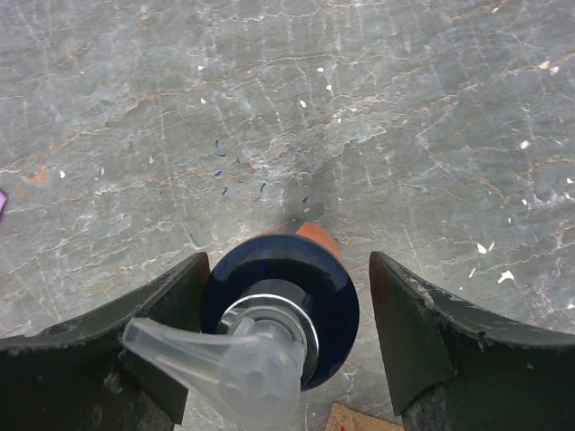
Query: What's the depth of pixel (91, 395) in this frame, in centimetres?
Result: 6.3 centimetres
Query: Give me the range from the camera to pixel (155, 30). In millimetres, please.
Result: 259 millimetres
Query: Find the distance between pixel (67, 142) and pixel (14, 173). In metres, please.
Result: 0.050 metres
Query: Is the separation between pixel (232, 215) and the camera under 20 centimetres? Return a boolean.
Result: false
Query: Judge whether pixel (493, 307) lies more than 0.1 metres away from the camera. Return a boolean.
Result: true
